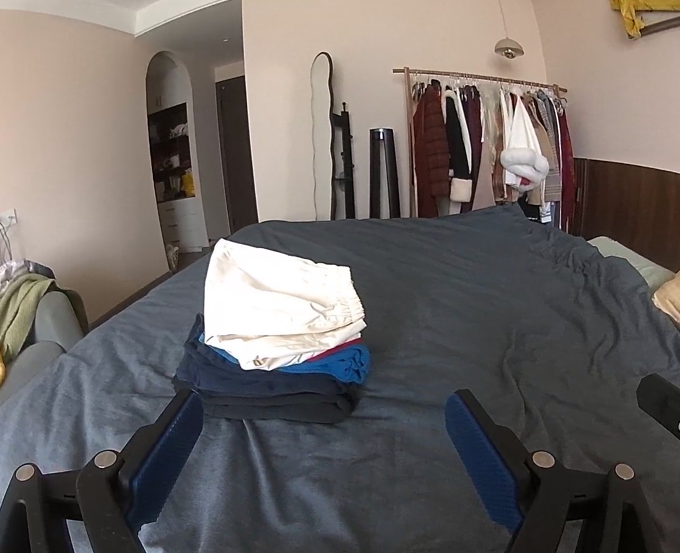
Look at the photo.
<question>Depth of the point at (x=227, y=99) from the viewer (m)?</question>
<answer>Approx. 3.21m.</answer>
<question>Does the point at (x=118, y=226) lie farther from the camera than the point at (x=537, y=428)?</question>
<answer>Yes.</answer>
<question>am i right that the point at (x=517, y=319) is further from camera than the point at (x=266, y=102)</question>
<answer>No.</answer>
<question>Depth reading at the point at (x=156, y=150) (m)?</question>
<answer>Approx. 3.35m.</answer>
